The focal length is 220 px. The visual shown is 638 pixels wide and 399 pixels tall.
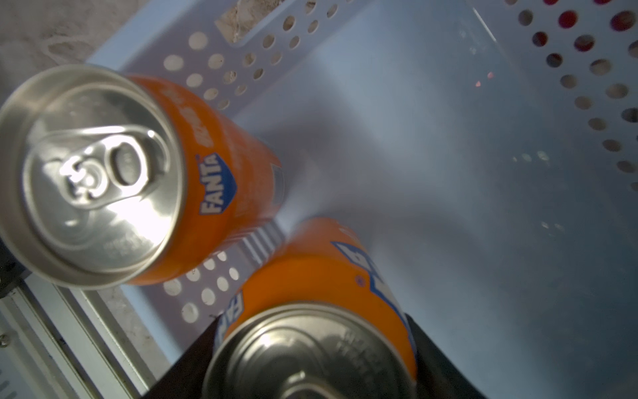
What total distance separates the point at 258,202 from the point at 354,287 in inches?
2.18

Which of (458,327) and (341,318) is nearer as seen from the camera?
(341,318)

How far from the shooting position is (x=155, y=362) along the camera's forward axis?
0.614 feet

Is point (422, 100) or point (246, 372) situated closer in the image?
point (246, 372)

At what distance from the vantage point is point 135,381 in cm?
18.9

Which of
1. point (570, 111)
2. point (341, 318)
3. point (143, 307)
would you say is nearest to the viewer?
point (341, 318)

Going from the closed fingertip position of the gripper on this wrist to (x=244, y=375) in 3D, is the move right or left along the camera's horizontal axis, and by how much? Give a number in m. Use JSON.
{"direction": "left", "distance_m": 0.019}

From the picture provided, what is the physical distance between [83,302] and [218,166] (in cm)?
22.7

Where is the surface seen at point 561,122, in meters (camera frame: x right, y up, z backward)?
(0.167, 0.048, -0.151)

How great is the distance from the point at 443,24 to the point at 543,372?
0.241 metres

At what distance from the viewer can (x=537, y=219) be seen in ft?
0.514

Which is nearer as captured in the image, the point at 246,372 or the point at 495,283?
the point at 246,372

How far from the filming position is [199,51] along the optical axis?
0.107 meters

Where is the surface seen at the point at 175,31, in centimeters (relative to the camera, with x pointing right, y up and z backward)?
(-5.8, 6.5, -9.3)

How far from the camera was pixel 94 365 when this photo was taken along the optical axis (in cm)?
19.1

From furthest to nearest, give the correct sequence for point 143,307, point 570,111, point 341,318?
point 570,111 → point 143,307 → point 341,318

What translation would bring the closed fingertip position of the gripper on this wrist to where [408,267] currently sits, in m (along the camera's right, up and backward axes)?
(0.069, 0.003, -0.069)

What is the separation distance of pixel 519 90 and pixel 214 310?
235mm

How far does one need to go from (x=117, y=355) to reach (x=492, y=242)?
31.0 cm

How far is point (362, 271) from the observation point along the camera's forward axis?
0.071 m

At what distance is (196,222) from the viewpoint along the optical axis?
6.3 centimetres

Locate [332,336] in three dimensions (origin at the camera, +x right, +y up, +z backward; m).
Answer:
(0.005, -0.032, -0.056)

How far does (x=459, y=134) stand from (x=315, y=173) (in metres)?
0.105

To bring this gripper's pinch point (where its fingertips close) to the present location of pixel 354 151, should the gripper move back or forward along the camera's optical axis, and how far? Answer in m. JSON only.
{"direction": "forward", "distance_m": 0.068}

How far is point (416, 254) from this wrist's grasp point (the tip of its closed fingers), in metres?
0.101

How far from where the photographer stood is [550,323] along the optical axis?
159mm

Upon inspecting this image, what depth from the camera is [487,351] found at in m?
0.163
